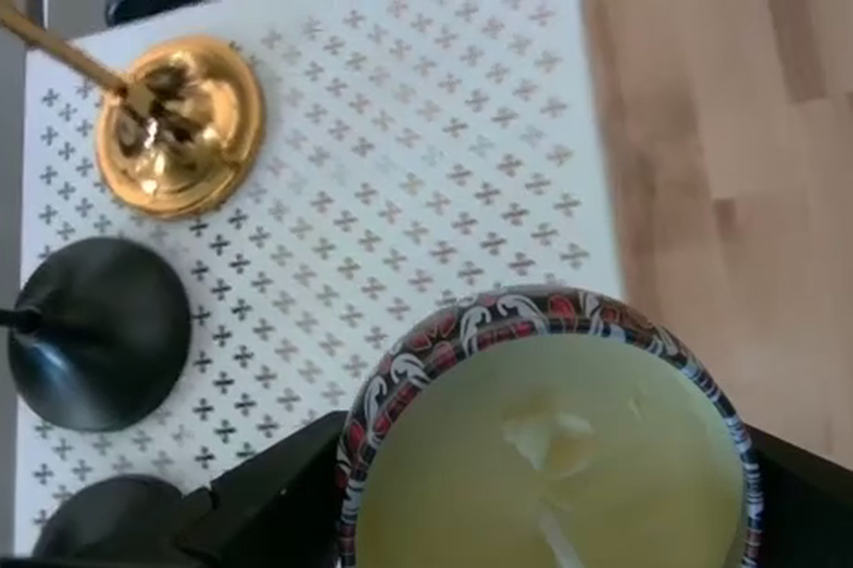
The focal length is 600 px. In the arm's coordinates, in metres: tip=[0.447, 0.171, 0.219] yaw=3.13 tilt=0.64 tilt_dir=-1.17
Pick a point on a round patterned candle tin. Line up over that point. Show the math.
Round patterned candle tin: at (549, 480)
Where the gripper would land: (532, 439)
Error right in the image ≈ 0.004 m
Error up in the image ≈ -0.007 m
Image right, in the arm's axes = (cos(yaw), sin(yaw)) = (cos(3.13), sin(3.13)) = (-1.000, 0.012)
Image up, in the arm's axes = (-sin(yaw), cos(yaw)) = (-0.012, -1.000)
Move = error right × image right + error up × image up = 0.004 × (-1.000, 0.012) + (-0.007) × (-0.012, -1.000) = (-0.004, 0.007) m
Target = tip + move = (0.447, 0.171) + (-0.004, 0.007) = (0.443, 0.178) m
Length of the move = √((-0.004)² + 0.007²) = 0.008 m
Already lined up (within 0.02 m)? 0.008 < 0.02, so yes
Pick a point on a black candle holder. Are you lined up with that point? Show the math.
Black candle holder: at (94, 334)
Where the gripper would land: (532, 439)
Error right in the image ≈ -0.145 m
Error up in the image ≈ 0.037 m
Image right, in the arm's axes = (cos(yaw), sin(yaw)) = (cos(3.13), sin(3.13)) = (-1.000, 0.012)
Image up, in the arm's axes = (-sin(yaw), cos(yaw)) = (-0.012, -1.000)
Move = error right × image right + error up × image up = -0.145 × (-1.000, 0.012) + 0.037 × (-0.012, -1.000) = (0.145, -0.039) m
Target = tip + move = (0.447, 0.171) + (0.145, -0.039) = (0.592, 0.132) m
Length of the move = √(0.145² + (-0.039)²) = 0.150 m
Lined up (within 0.02 m)? 0.150 ≥ 0.02, so no
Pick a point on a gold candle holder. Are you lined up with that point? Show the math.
Gold candle holder: at (178, 120)
Where the gripper would land: (532, 439)
Error right in the image ≈ -0.122 m
Error up in the image ≈ 0.108 m
Image right, in the arm's axes = (cos(yaw), sin(yaw)) = (cos(3.13), sin(3.13)) = (-1.000, 0.012)
Image up, in the arm's axes = (-sin(yaw), cos(yaw)) = (-0.012, -1.000)
Move = error right × image right + error up × image up = -0.122 × (-1.000, 0.012) + 0.108 × (-0.012, -1.000) = (0.121, -0.109) m
Target = tip + move = (0.447, 0.171) + (0.121, -0.109) = (0.568, 0.062) m
Length of the move = √(0.121² + (-0.109)²) = 0.163 m
Lined up (within 0.02 m)? 0.163 ≥ 0.02, so no
